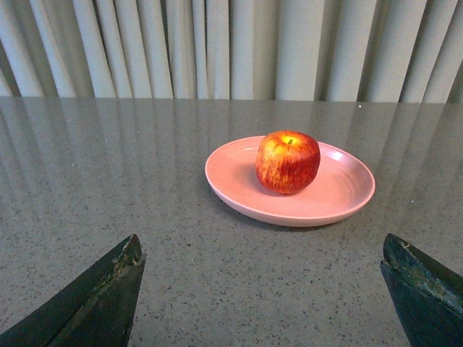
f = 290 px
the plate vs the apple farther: the plate
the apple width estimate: 6.8 cm
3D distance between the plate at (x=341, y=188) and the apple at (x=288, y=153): 9.6 cm
